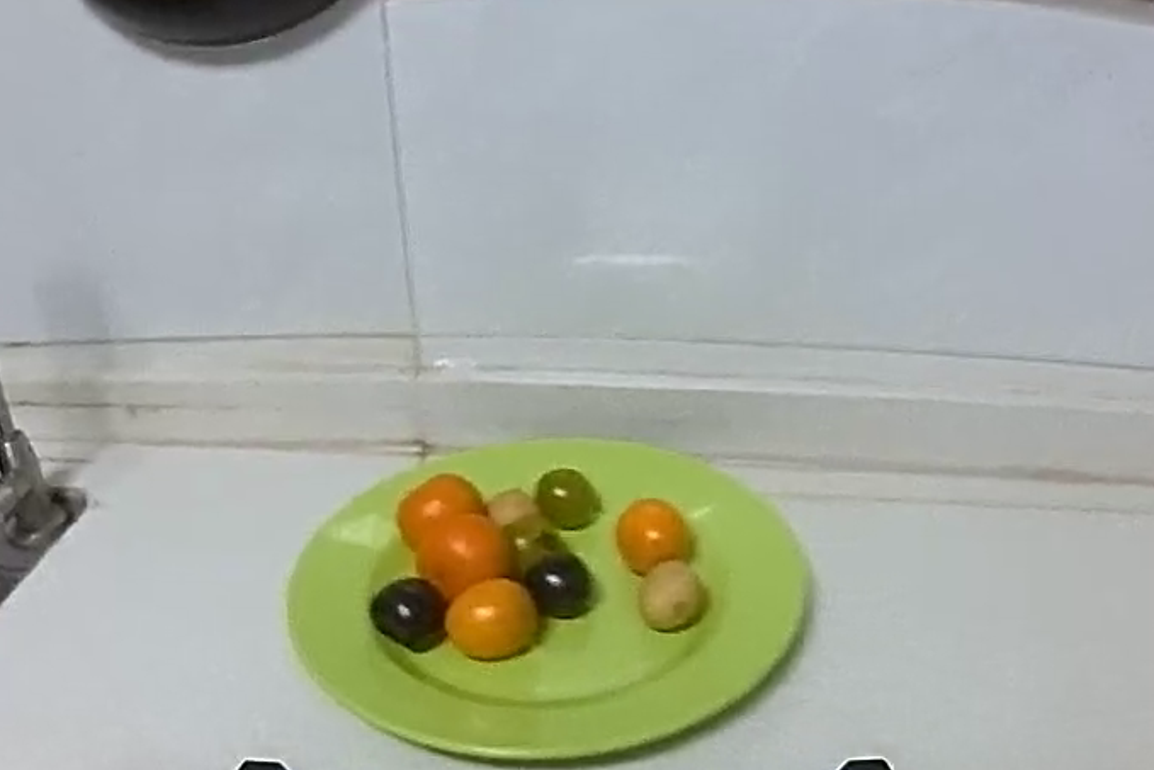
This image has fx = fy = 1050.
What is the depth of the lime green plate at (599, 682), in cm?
43.1
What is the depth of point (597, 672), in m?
0.41
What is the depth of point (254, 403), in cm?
57.6
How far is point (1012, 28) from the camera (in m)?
0.42
